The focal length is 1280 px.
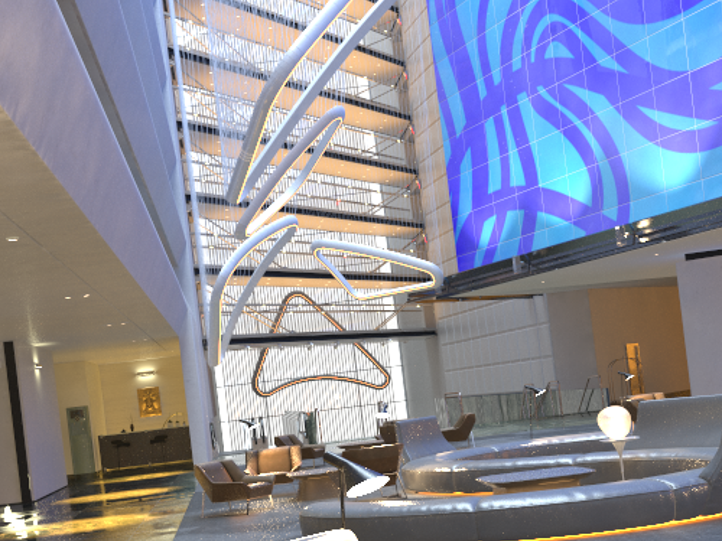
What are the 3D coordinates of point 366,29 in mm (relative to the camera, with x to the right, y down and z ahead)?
(72, -5320, 29287)

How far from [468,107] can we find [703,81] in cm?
1132

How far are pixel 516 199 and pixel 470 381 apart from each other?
758 inches

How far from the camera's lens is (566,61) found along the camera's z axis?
119ft

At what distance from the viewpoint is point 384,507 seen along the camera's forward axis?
470 inches

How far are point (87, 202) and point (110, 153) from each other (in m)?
0.65

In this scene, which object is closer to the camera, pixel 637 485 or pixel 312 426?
pixel 637 485

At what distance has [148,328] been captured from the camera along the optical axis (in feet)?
92.1

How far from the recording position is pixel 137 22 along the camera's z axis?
2480cm

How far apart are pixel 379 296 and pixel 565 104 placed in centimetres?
847

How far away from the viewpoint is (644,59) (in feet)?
109

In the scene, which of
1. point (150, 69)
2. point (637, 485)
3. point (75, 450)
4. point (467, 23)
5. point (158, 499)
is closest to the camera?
point (637, 485)

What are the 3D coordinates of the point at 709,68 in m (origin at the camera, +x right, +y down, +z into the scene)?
(7.96, -4.58, 31.01)

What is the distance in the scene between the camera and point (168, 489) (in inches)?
991

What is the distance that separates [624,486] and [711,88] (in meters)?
21.2

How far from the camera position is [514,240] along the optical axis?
3944 cm

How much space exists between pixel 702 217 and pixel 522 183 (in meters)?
10.3

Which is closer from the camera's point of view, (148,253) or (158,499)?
(148,253)

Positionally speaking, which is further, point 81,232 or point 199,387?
point 199,387

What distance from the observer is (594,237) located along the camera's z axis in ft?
108

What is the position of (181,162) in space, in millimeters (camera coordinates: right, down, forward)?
(-6365, -3820, 45460)

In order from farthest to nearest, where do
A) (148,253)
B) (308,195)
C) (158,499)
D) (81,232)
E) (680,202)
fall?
(308,195), (680,202), (158,499), (148,253), (81,232)

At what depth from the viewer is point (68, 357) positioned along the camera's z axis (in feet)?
117
